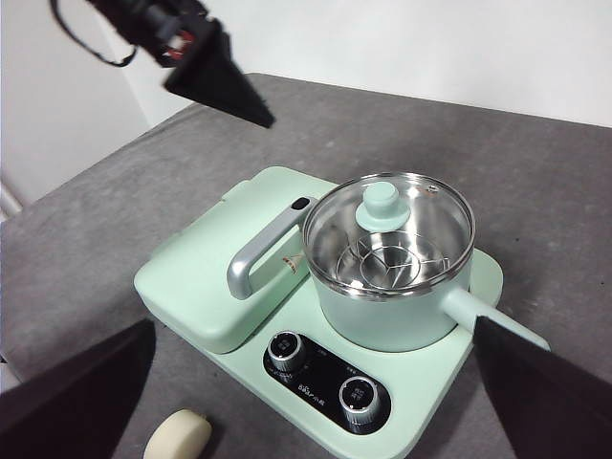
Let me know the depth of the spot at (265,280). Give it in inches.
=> 18
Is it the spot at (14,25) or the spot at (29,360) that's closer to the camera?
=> spot at (29,360)
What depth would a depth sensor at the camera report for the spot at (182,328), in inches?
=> 18
